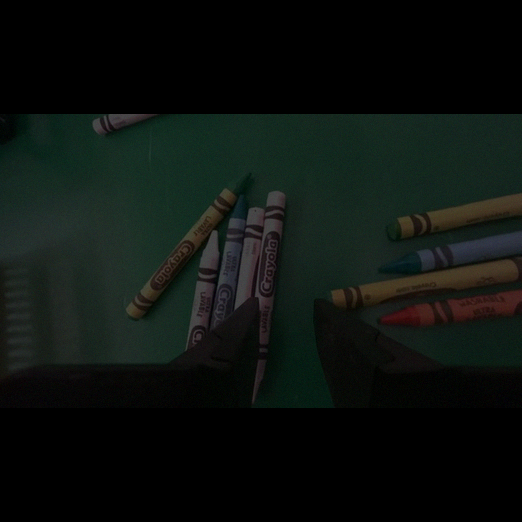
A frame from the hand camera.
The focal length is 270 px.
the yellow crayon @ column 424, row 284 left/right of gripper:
right
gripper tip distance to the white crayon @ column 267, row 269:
2.0 cm
